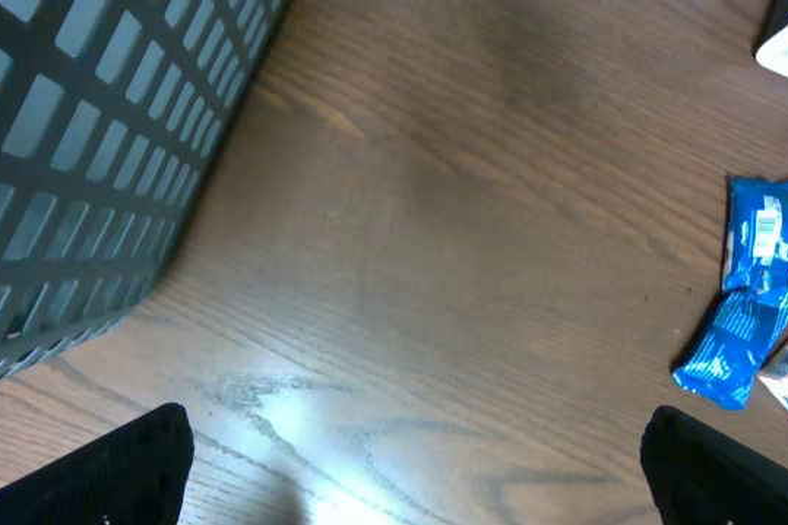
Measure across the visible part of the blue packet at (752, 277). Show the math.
Actual span ~ 18.7 cm
Edges: (715, 401), (781, 183)
Span in pixels = sqrt((781 - 715)**2 + (401 - 183)**2) = 228 px
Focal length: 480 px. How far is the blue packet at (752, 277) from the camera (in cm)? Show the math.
Distance from the camera = focal length * actual span / span in pixels = 480 * 18.7 / 228 = 39.4 cm
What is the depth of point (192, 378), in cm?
35.1
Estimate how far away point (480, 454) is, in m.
0.370
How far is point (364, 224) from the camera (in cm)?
36.5
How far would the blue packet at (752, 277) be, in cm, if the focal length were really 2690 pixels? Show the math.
Distance from the camera = focal length * actual span / span in pixels = 2690 * 18.7 / 228 = 220.6 cm
